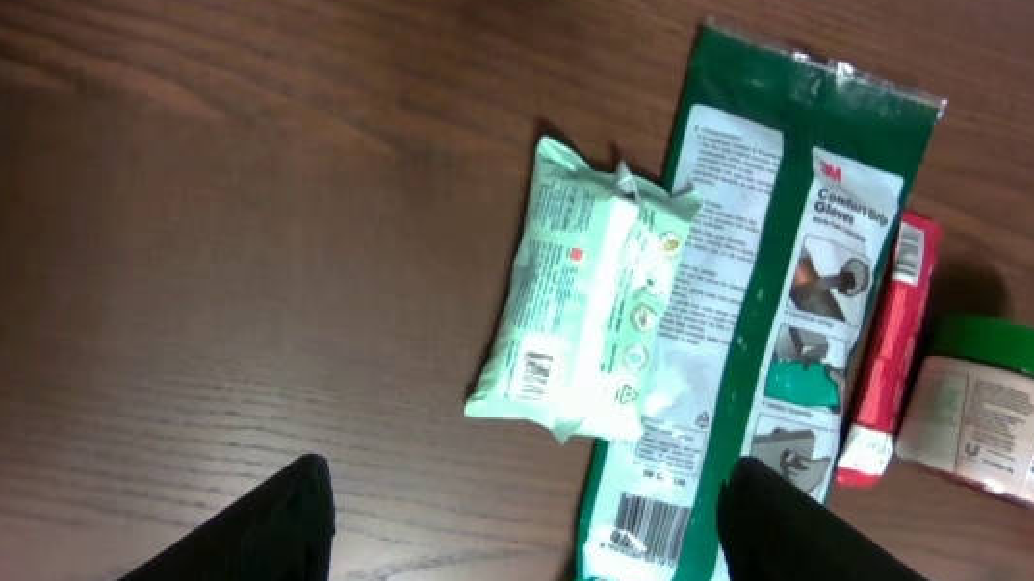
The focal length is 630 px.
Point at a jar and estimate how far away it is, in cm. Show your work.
Pixel: (1004, 374)
Edge pixels: (968, 481), (1019, 326)
Size in pixels = √((1019 − 968)² + (481 − 326)²) = 163 px
Real size ≈ 8.0 cm
Distance from the camera = focal length × real size ÷ size in pixels = 630 × 8.0 ÷ 163 = 30.9 cm
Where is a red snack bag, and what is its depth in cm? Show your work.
Pixel: (900, 312)
Edge pixels: (858, 485), (923, 218)
Size in pixels = √((923 − 858)² + (485 − 218)²) = 275 px
Real size ≈ 15.4 cm
Distance from the camera = focal length × real size ÷ size in pixels = 630 × 15.4 ÷ 275 = 35.3 cm
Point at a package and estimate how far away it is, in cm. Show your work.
Pixel: (605, 233)
Edge pixels: (550, 429), (623, 163)
Size in pixels = √((623 − 550)² + (429 − 163)²) = 276 px
Real size ≈ 12.7 cm
Distance from the camera = focal length × real size ÷ size in pixels = 630 × 12.7 ÷ 276 = 29.0 cm
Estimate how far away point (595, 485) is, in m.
0.30
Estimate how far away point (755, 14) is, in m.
0.33
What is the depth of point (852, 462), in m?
0.34
